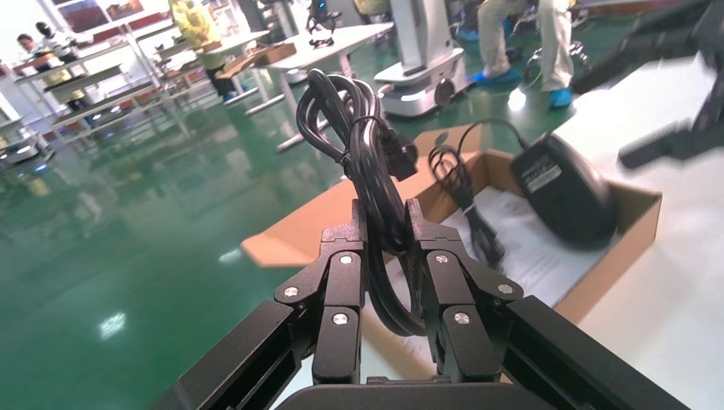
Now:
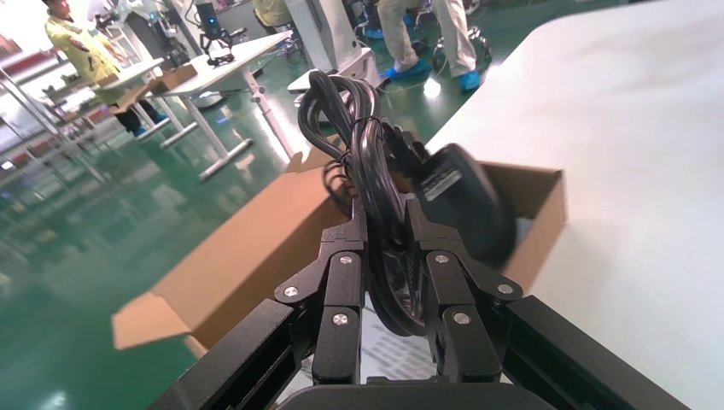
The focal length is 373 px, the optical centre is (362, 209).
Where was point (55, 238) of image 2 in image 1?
[140, 180]
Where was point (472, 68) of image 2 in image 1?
[566, 85]
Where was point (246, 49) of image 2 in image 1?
[346, 35]
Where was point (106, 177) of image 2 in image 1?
[191, 133]
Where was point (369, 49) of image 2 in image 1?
[461, 51]
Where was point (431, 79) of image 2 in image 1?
[518, 89]
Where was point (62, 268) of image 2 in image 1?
[147, 207]
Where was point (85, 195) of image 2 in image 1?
[172, 146]
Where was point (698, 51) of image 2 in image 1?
out of view
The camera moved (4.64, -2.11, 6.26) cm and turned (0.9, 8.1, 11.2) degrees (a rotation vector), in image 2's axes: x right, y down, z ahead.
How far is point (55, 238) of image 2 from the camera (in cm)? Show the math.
Same point in image 1: (140, 180)
Lens distortion: small
With the camera's turn undone = (140, 180) rotated by (-0.9, -8.1, -11.2) degrees = (61, 237)
Shift in x = 61 - 55 = 6 px, too small to triangulate
Estimated depth: about 299.7 cm
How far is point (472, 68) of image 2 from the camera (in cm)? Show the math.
Same point in image 1: (566, 85)
Lens distortion: small
With the camera's turn undone = (566, 85) rotated by (-0.9, -8.1, -11.2) degrees = (477, 69)
Shift in x = 477 - 472 = 5 px, too small to triangulate
Estimated depth: about 210.0 cm
